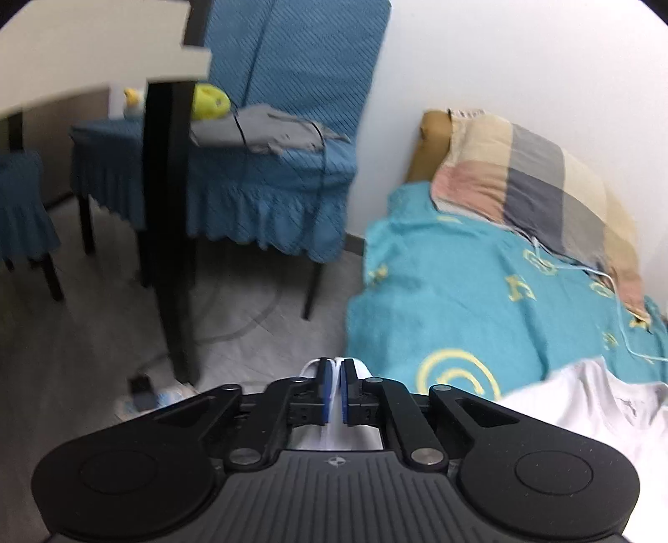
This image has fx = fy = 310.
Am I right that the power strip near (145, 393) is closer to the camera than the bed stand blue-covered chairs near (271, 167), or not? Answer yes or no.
yes
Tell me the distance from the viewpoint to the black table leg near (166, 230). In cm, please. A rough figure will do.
roughly 37 cm
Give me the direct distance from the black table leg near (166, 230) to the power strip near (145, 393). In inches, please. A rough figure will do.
roughly 12 in
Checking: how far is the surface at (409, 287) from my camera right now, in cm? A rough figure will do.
roughly 35 cm
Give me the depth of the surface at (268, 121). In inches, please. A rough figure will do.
roughly 24 in
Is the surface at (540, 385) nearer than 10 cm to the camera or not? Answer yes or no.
no
